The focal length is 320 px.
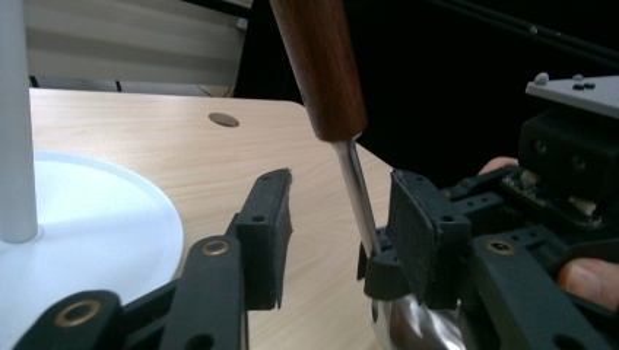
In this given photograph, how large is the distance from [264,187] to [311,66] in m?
0.04

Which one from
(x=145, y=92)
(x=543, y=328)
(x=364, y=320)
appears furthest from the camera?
(x=145, y=92)

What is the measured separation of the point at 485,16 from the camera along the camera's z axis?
40.82 inches

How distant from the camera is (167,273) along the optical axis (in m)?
0.23

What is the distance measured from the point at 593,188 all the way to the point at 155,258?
268mm

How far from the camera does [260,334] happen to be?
22.7 cm

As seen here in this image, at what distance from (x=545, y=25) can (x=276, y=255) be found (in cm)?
123.3

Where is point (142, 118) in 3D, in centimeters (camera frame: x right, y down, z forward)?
(-22.1, -7.5, 41.7)

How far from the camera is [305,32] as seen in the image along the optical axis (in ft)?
0.26

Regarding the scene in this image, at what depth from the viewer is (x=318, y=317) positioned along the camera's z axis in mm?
258

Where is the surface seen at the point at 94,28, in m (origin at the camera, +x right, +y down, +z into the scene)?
(-0.837, -0.571, 1.219)

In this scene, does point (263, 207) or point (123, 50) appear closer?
point (263, 207)

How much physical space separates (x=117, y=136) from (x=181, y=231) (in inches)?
6.93

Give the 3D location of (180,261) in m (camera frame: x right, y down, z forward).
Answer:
(-0.102, 0.068, 0.249)

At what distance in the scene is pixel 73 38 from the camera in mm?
1187

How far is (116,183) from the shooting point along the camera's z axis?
0.29m

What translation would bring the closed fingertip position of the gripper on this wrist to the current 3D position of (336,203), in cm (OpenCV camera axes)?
(2.6, 3.0, 30.5)

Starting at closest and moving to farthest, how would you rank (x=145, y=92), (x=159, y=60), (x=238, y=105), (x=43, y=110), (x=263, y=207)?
(x=263, y=207) → (x=43, y=110) → (x=238, y=105) → (x=159, y=60) → (x=145, y=92)

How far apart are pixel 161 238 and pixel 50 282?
0.07 meters

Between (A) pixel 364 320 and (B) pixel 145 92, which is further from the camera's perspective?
(B) pixel 145 92

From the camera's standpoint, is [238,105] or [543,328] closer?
[543,328]

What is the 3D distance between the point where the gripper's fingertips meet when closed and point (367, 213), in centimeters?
2.6

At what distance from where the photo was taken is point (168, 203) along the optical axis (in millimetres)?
287

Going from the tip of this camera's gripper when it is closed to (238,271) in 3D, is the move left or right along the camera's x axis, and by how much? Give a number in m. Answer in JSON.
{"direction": "left", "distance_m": 0.023}

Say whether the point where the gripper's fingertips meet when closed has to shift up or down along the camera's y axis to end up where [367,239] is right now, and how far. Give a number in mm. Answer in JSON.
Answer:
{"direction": "down", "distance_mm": 21}

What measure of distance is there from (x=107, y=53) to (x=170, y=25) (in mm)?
297

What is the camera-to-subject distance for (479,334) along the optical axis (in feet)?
0.21
